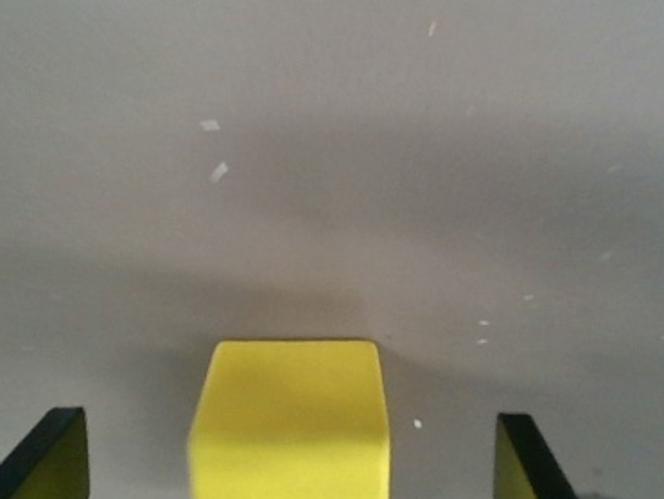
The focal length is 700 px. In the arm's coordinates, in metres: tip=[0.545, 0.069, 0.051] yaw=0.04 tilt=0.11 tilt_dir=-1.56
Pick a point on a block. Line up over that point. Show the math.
Block: pixel (289, 460)
Going straight down, the gripper lands at: (298, 420)
Offset right in the image ~ -0.002 m
Offset up in the image ~ -0.006 m
Image right, in the arm's axes = (cos(yaw), sin(yaw)) = (cos(0.04), sin(0.04)) = (0.999, 0.040)
Image up, in the arm's axes = (-sin(yaw), cos(yaw)) = (-0.040, 0.999)
Move = offset right * image right + offset up * image up = -0.002 * (0.999, 0.040) + (-0.006) * (-0.040, 0.999) = (-0.002, -0.006) m
New position = tip + move = (0.545, 0.069) + (-0.002, -0.006) = (0.543, 0.063) m
Distance to move = sqrt((-0.002)**2 + (-0.006)**2) = 0.006 m
Already lined up (within 0.02 m)? 0.006 < 0.02, so yes
